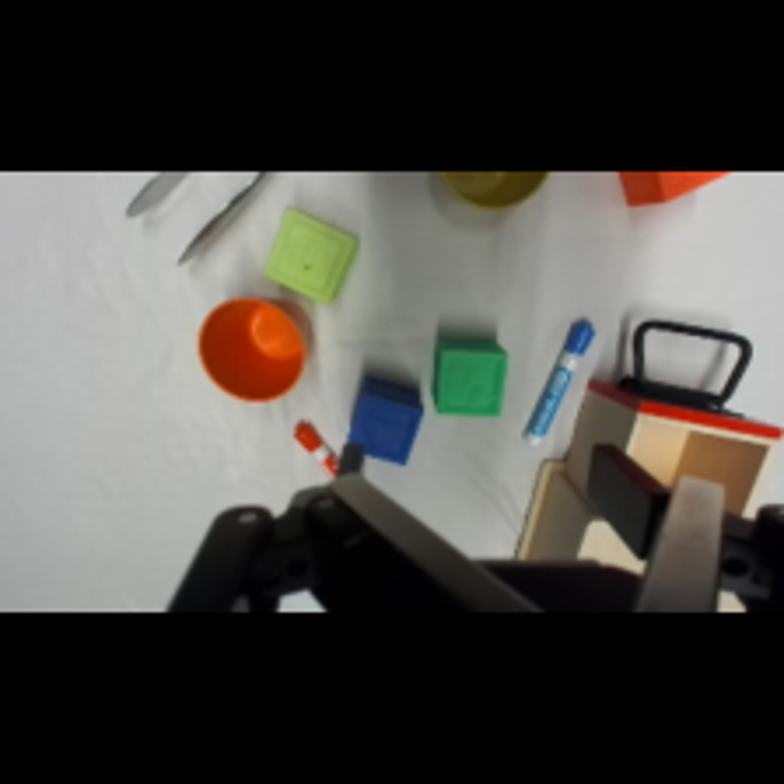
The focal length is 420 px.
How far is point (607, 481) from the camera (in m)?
0.137
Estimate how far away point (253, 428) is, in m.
0.424
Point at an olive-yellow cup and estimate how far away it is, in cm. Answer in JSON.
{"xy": [481, 190], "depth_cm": 34.7}
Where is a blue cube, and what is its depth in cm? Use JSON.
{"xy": [386, 418], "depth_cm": 36.6}
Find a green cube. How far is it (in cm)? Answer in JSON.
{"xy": [313, 257], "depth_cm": 32.5}
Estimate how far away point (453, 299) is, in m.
0.380
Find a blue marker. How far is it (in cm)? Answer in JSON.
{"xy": [582, 334], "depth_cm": 37.6}
